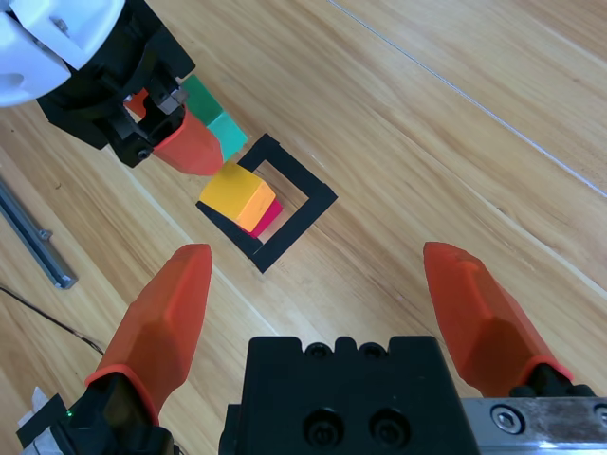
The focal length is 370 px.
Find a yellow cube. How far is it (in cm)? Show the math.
Pixel: (237, 193)
Edge pixels: (224, 215), (252, 173)
Apparent size = √((252 - 224)² + (215 - 173)²) = 50 px
True size ≈ 3.8 cm
Distance = focal length × true size / apparent size = 370 × 3.8 / 50 = 28.1 cm
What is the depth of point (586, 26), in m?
0.344
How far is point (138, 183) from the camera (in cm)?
39.3
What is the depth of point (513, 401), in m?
0.074
